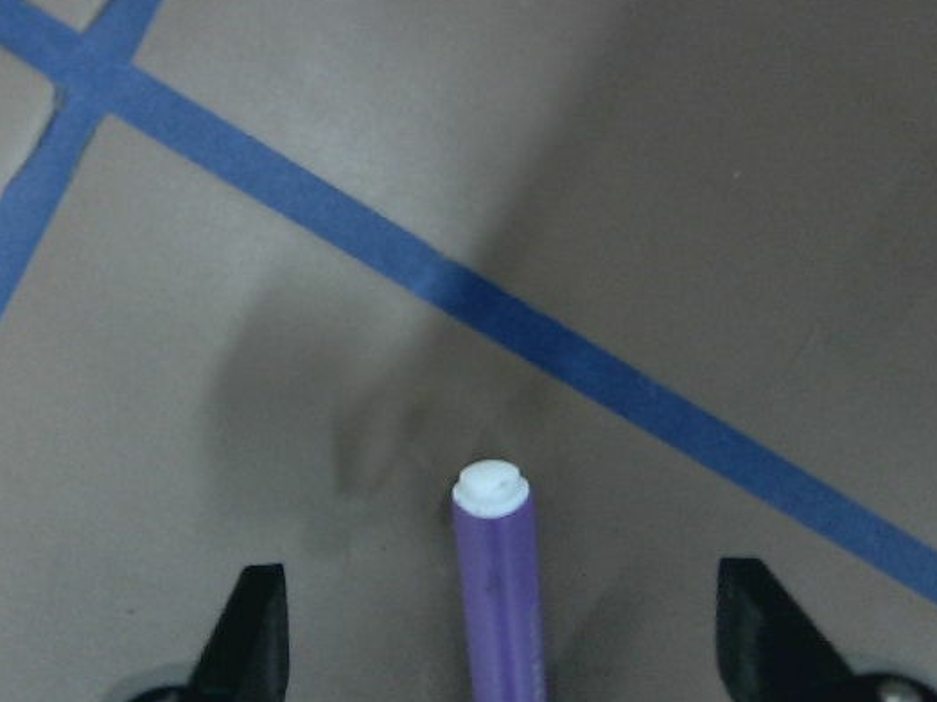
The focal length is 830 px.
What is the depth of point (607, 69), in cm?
15.0
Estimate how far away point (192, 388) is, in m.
0.167
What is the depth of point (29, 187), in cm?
15.6
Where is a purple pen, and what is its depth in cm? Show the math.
Position in the image: (494, 523)
Opposite edges: (463, 594), (536, 587)
Span in pixels = sqrt((536 - 463)**2 + (594 - 587)**2) = 73 px
Real span ~ 1.5 cm
Distance = focal length * real span / span in pixels = 830 * 1.5 / 73 = 17.1 cm
